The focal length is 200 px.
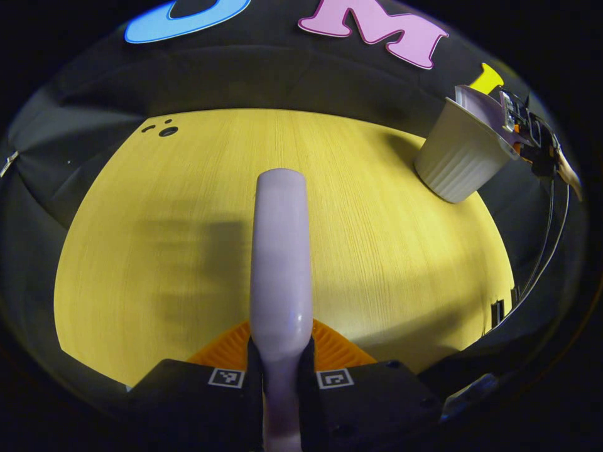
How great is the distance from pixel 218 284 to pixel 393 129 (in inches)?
27.79

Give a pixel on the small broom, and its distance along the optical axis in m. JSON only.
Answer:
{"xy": [281, 252], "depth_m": 0.118}

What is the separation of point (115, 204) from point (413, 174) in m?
0.656

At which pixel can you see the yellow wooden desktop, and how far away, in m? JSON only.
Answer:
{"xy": [178, 238], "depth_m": 0.247}

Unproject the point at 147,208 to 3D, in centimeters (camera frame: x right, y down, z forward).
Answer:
(-25.6, -3.6, 26.3)

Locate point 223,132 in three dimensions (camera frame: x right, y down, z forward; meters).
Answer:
(-0.175, -0.251, 0.398)

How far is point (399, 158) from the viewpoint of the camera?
456 millimetres

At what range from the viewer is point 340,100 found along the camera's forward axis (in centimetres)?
45.8

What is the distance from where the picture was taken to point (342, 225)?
308 millimetres

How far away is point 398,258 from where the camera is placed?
11.53 inches

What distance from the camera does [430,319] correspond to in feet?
0.797

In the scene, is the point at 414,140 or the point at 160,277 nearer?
the point at 160,277

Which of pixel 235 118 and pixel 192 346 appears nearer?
pixel 192 346

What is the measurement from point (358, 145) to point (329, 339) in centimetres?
47.8

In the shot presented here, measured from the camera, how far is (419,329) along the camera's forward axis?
0.763ft

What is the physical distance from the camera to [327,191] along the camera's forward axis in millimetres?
342

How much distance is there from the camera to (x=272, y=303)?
0.341 feet

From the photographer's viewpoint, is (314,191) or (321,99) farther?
(321,99)

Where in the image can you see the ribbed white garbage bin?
(458, 159)

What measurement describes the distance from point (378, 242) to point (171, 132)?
21.59 inches

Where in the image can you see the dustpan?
(478,104)
